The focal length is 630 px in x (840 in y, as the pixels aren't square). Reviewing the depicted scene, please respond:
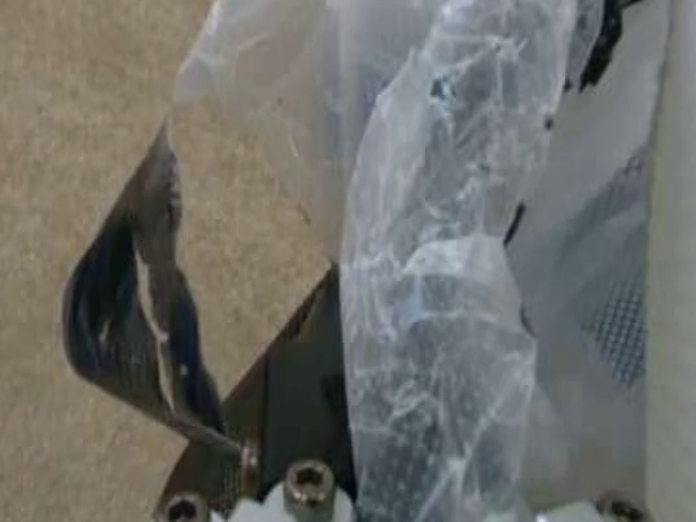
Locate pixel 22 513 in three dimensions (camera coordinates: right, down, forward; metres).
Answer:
(-0.208, 0.121, 0.383)

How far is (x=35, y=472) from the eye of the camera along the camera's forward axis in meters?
0.398

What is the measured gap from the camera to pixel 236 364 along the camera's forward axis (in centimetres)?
49.4

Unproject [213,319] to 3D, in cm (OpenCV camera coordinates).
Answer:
(-10.8, 3.5, 50.4)

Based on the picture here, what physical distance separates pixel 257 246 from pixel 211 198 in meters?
0.052

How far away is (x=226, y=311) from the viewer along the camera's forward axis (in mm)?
514

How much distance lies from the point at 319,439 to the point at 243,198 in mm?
478

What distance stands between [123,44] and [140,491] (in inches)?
13.26

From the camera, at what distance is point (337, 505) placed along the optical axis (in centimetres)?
10.0

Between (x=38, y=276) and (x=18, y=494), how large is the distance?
12.9cm

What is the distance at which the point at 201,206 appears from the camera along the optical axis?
0.554 metres

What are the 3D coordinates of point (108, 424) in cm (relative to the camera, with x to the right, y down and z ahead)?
(-16.9, 8.6, 43.3)

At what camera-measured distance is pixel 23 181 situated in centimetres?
49.4

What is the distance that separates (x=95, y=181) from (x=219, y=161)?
4.51 inches

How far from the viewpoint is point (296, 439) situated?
0.114m

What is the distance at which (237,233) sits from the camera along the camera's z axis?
0.557 m

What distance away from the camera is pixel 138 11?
2.082ft
